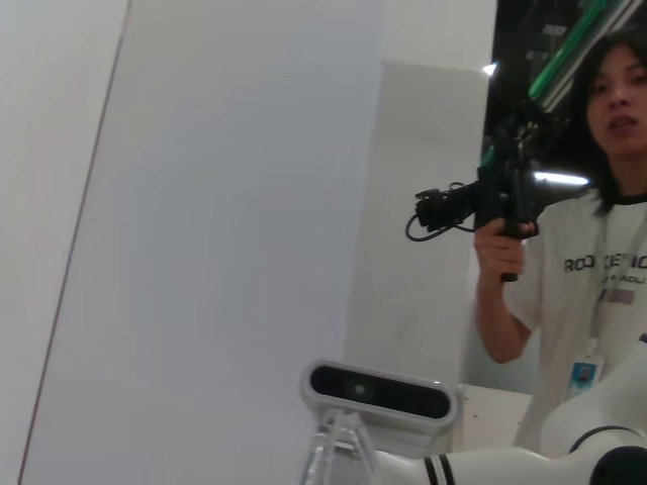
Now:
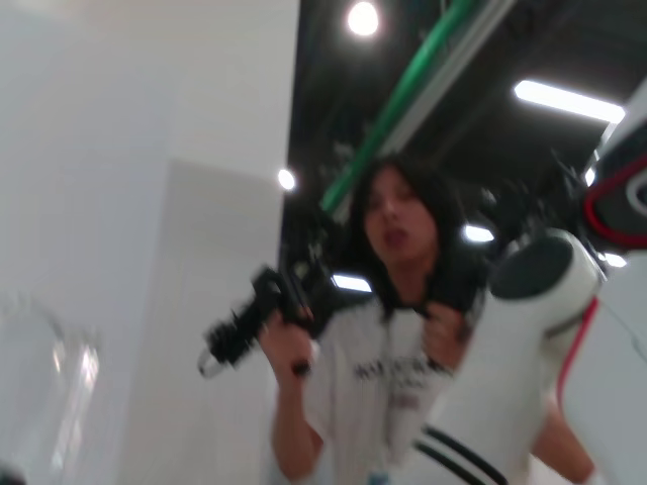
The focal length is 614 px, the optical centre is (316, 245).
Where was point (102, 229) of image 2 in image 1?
[327, 134]
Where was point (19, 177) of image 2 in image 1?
[257, 90]
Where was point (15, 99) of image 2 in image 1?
[248, 18]
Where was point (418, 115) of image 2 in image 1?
out of view
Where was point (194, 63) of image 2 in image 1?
out of view
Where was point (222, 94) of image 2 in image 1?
out of view
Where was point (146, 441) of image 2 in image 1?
[360, 325]
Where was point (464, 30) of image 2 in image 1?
out of view
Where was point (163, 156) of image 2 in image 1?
[377, 59]
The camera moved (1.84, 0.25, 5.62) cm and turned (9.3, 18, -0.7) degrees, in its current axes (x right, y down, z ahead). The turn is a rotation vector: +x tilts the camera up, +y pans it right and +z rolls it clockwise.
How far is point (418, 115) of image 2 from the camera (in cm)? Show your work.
Match in image 1: out of view, so can't triangulate
Depth ≈ 377.6 cm
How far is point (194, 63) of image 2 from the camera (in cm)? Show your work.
Match in image 1: out of view, so can't triangulate
Depth ≈ 213.2 cm
